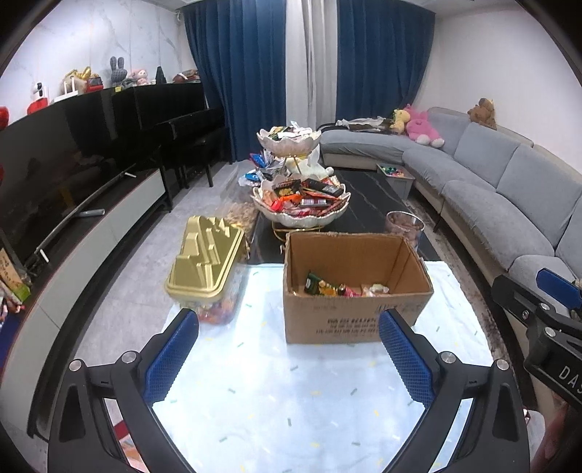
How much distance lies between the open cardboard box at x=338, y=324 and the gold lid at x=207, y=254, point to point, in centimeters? About 25.6 cm apart.
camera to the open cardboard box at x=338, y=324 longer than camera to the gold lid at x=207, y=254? No
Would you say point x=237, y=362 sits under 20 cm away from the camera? No
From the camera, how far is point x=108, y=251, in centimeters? About 97.1 cm from the camera.
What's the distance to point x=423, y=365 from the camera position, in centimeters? 6.3 cm from the camera.
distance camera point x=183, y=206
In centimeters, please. It's 172.7 cm away.
